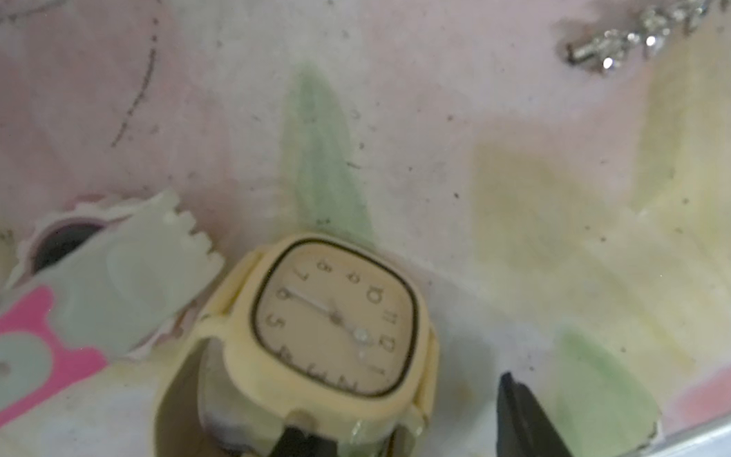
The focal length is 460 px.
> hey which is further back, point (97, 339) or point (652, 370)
Point (652, 370) is more distant.
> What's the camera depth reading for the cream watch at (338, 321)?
About 0.084 metres from the camera.
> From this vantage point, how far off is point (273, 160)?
About 0.097 metres from the camera.
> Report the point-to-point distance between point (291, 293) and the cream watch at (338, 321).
Estimated: 0.009 metres.
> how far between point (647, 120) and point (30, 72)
The distance is about 0.122 metres.
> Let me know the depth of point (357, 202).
I'd say 0.097 metres.
